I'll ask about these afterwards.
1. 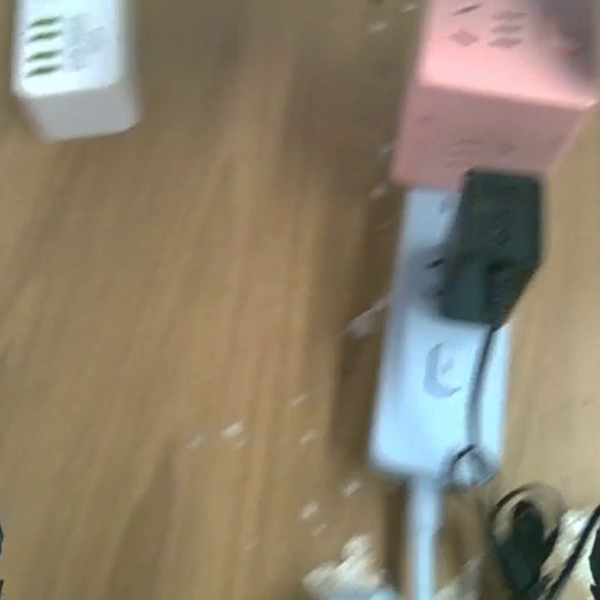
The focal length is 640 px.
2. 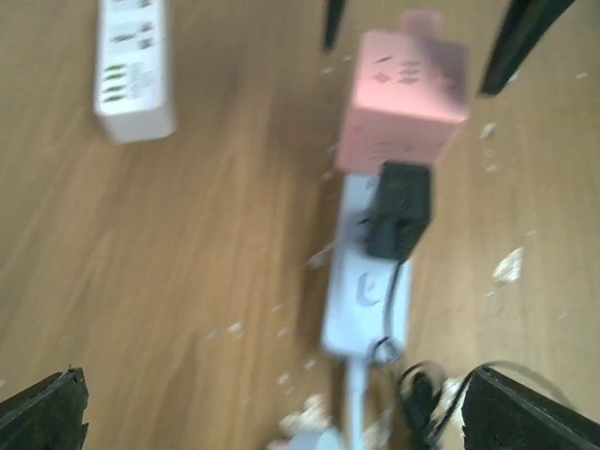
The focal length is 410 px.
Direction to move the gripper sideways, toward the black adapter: right.
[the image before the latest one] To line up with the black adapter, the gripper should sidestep right.
